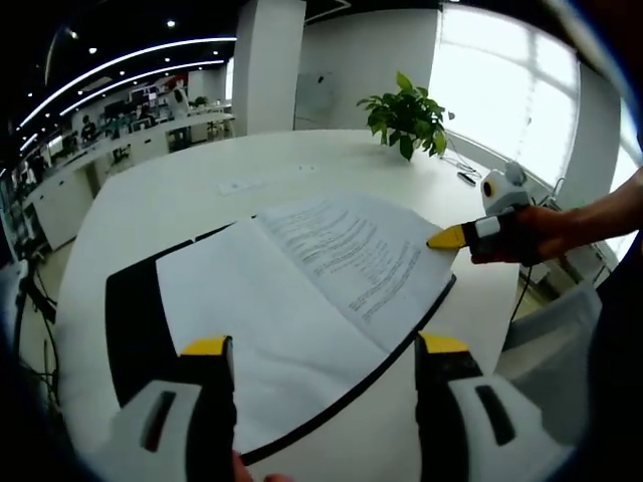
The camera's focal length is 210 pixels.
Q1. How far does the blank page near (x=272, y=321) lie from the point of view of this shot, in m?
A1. About 0.21 metres.

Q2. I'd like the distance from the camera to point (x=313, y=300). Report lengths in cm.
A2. It's 24 centimetres away.

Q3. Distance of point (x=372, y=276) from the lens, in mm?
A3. Point (x=372, y=276) sits about 275 millimetres away.

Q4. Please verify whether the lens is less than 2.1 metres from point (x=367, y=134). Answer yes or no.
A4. Yes

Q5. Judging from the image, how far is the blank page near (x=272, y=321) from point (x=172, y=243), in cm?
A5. approx 23 centimetres

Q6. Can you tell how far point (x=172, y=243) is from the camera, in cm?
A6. Depth: 29 centimetres.

